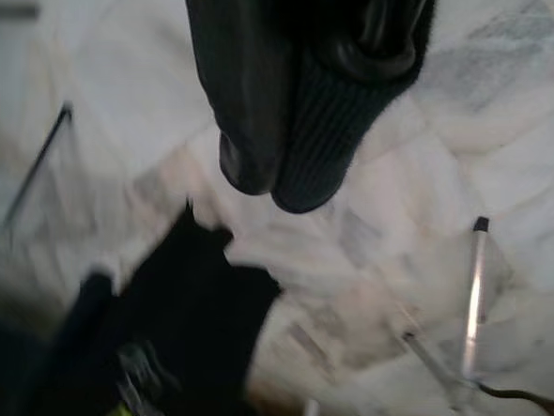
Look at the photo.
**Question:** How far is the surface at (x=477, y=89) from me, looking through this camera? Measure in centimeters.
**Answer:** 68.7 cm.

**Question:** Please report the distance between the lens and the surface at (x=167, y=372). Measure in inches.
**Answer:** 22.0 in.

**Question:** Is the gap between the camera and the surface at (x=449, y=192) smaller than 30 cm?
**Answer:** No.

